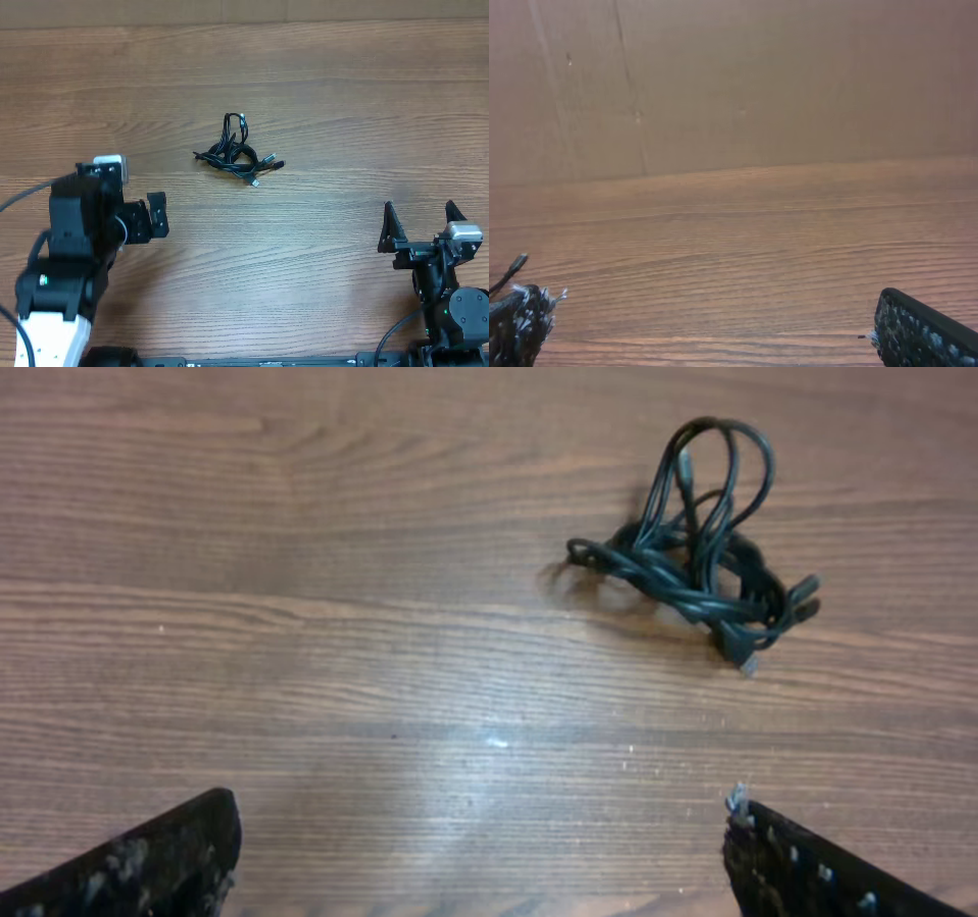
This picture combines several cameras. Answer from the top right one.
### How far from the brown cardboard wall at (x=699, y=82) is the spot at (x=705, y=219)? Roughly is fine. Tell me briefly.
About 248 mm apart.

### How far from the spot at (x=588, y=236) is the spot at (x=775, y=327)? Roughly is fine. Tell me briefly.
About 295 mm apart.

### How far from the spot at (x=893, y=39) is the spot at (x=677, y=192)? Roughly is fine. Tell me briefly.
About 436 mm apart.

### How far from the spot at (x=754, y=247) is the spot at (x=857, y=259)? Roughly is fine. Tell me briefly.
About 118 mm apart.

